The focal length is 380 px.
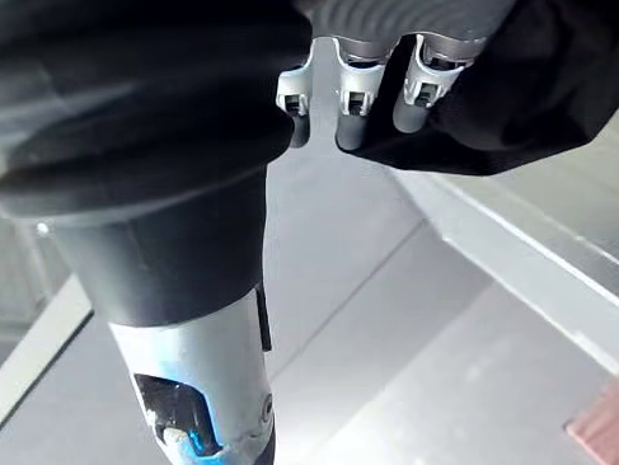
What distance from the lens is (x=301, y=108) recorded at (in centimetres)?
15.4

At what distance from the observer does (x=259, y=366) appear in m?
0.090

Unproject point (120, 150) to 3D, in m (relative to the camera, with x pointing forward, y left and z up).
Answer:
(0.051, 0.025, 0.011)

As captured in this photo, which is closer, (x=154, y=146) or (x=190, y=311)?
(x=154, y=146)

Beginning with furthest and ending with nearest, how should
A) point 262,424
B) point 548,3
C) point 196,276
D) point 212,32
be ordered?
point 548,3 > point 262,424 > point 196,276 > point 212,32

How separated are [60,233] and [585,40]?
6.42 inches

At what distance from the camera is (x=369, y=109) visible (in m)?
0.155

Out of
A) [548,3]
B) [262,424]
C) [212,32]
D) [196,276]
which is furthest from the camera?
[548,3]

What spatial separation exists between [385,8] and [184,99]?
0.053 meters

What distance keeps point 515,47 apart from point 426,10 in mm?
74

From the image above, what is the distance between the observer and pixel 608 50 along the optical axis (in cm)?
13.5

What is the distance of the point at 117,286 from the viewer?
0.214 ft

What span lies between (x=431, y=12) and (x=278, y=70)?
45 mm

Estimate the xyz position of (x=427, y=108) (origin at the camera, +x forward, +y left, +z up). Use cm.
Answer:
(15.2, -4.5, 4.7)

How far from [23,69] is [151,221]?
2.5cm

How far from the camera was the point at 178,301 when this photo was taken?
7.1 cm

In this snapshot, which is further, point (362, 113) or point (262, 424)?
point (362, 113)

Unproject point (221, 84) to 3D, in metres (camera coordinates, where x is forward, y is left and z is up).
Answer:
(0.054, 0.012, 0.020)

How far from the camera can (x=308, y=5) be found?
6.7 cm

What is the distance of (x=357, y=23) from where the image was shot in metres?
0.086

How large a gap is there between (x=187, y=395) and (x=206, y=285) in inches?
1.09

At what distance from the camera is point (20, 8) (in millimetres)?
42
